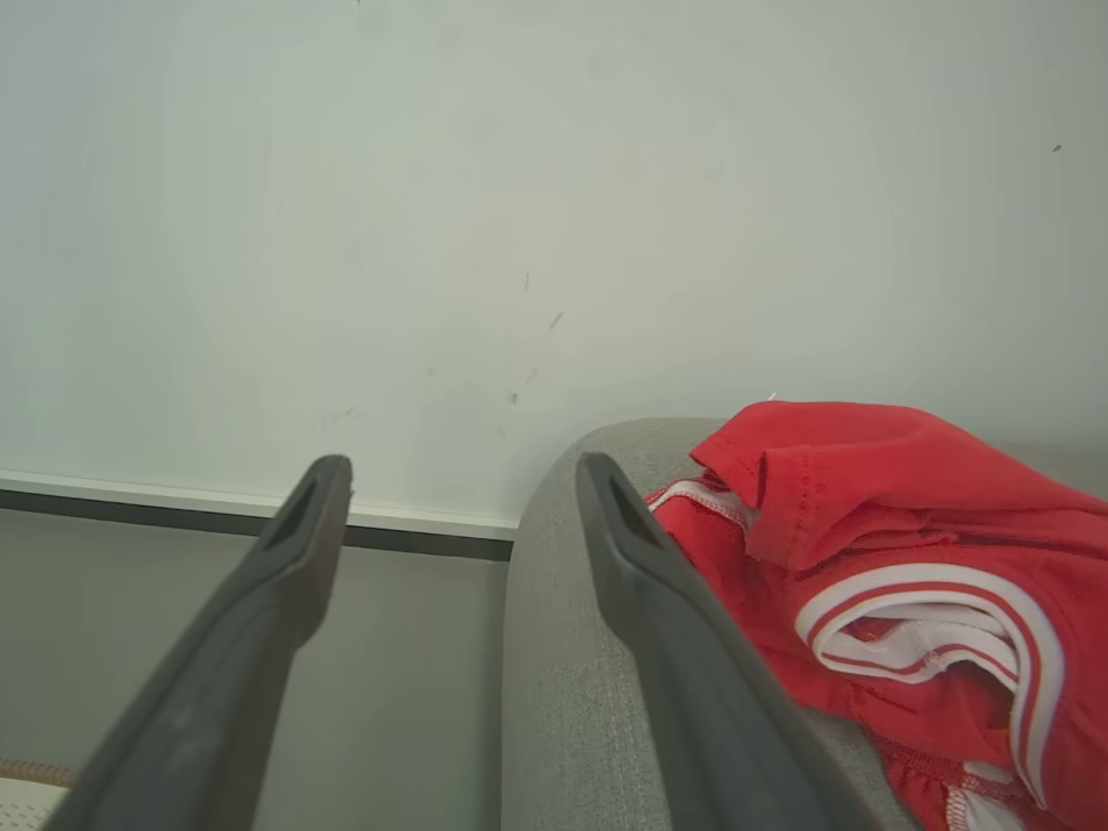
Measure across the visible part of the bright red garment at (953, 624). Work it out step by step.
Real span ≈ 12.8 cm
Edges: (885, 760), (1031, 469)
Span in pixels = √((1031 − 885)² + (760 − 469)²) = 326 px
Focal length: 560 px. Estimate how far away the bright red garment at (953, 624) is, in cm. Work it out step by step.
Depth = focal length × real span ÷ span in pixels = 560 × 12.8 ÷ 326 = 22.0 cm
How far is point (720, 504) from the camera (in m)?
0.26
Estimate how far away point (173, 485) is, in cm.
70.0
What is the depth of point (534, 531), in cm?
45.6
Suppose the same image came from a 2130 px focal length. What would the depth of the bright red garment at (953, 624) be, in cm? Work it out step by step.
Depth = focal length × real span ÷ span in pixels = 2130 × 12.8 ÷ 326 = 83.6 cm
